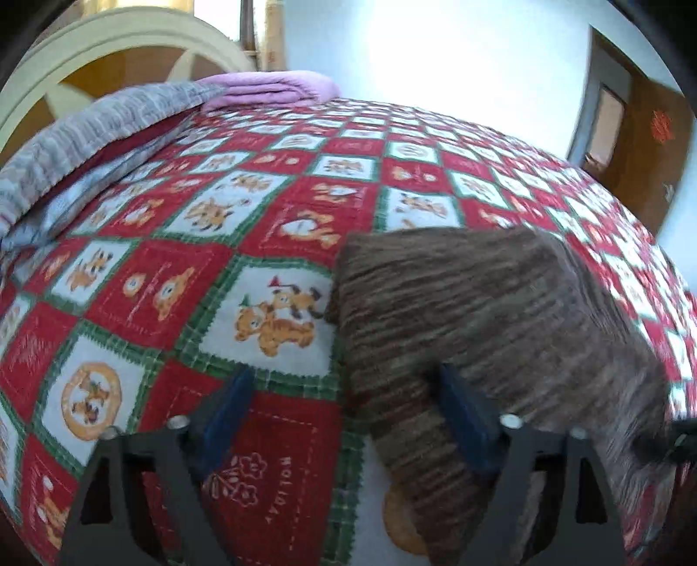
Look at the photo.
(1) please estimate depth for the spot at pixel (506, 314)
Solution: 12.9 cm
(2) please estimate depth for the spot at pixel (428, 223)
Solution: 22.2 cm
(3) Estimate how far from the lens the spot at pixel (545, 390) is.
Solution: 10.2 cm
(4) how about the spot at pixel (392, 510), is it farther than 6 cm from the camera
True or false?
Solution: true
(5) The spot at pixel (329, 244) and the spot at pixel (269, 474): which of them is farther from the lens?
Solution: the spot at pixel (329, 244)
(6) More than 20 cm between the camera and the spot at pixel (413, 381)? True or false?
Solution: false
